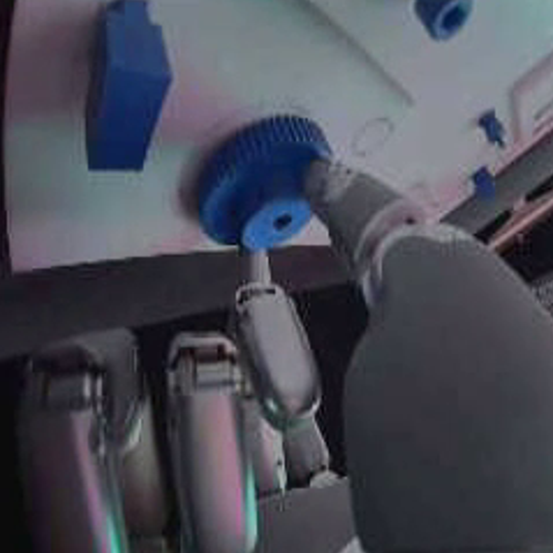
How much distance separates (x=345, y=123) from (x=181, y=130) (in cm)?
7.0

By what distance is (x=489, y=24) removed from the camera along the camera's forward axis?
91 mm

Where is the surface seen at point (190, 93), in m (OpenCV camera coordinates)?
(-0.026, -0.043, 0.087)

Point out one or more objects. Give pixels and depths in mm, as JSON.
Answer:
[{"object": "wheel", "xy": [267, 179], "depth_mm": 114}, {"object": "blue block", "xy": [126, 84], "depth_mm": 50}]

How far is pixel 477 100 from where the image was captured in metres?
0.15

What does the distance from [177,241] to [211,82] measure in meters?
0.07

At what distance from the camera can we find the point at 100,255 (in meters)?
0.13

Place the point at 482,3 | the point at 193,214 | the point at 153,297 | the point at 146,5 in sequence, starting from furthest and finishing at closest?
1. the point at 153,297
2. the point at 193,214
3. the point at 482,3
4. the point at 146,5

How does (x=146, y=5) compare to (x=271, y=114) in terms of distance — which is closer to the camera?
(x=146, y=5)

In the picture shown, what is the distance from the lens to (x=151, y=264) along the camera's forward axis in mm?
168

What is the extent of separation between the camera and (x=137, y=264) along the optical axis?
0.16 meters

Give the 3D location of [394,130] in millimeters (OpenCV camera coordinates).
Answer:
(59, -61, 147)

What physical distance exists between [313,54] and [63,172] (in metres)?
0.08

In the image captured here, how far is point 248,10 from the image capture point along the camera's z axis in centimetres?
7.2

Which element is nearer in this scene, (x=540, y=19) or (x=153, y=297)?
(x=540, y=19)

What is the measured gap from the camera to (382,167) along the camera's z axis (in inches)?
6.94

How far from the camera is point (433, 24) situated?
0.06 metres

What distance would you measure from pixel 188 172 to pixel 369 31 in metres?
0.07
